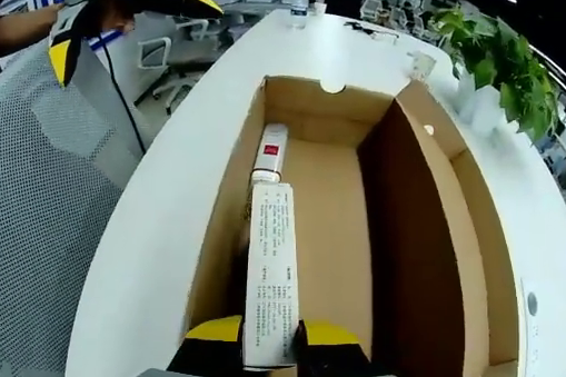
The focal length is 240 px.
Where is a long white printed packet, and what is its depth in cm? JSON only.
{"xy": [271, 268], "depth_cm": 12.3}
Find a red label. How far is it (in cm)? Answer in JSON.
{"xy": [271, 151], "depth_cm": 24.0}
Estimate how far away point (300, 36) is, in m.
0.616
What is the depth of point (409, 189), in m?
0.183
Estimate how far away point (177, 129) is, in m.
0.307
